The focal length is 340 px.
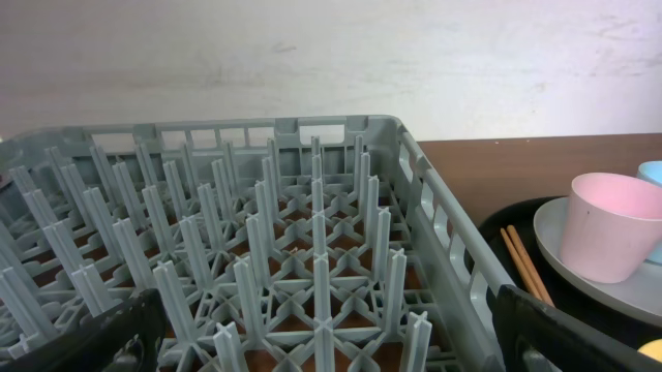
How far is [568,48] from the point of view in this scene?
56.9 cm

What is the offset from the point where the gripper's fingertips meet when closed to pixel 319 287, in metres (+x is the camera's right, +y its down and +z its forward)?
(-0.008, 0.040, 0.148)

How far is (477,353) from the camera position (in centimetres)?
21.5

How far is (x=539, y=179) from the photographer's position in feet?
1.663

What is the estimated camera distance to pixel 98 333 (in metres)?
0.069

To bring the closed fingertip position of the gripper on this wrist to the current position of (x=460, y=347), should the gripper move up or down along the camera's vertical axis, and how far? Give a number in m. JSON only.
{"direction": "down", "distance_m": 0.081}

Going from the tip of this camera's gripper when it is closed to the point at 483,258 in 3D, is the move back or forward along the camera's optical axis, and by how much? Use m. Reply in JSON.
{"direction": "forward", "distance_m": 0.118}

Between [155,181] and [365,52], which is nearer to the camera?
[155,181]

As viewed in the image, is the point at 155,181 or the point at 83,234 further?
the point at 155,181

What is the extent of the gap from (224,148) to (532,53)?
53.2cm

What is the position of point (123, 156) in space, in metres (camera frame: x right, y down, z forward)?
(-0.282, -0.041, 0.452)

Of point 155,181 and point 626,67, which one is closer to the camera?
point 155,181

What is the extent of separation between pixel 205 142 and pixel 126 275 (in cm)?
21.0

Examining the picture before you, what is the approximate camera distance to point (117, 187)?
0.432 metres

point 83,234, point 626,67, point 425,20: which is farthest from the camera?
point 626,67

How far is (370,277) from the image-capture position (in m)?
0.314

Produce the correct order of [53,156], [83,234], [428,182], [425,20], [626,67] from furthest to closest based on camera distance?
[626,67] > [425,20] > [53,156] > [83,234] > [428,182]

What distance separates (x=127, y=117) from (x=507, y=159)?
66.3cm

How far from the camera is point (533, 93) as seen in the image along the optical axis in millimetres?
606

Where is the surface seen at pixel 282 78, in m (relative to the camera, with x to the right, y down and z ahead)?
(-0.083, -0.185, 0.571)

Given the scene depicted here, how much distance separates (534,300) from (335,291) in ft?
0.765

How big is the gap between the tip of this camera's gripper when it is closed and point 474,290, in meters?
0.170

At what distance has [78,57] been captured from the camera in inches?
21.36

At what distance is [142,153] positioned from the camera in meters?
0.441

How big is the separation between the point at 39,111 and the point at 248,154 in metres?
0.418

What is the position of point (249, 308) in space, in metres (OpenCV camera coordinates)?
(-0.060, 0.089, 0.245)

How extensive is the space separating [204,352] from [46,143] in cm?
37.4
